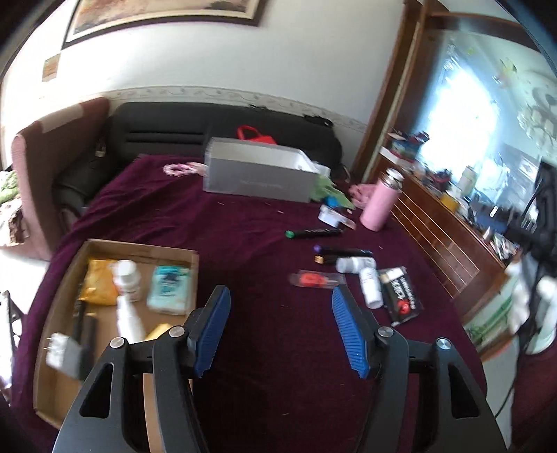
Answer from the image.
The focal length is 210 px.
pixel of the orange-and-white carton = not in view
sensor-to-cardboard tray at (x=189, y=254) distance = 297 millimeters
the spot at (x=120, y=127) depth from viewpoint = 1035 millimeters
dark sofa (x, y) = (x=208, y=122)
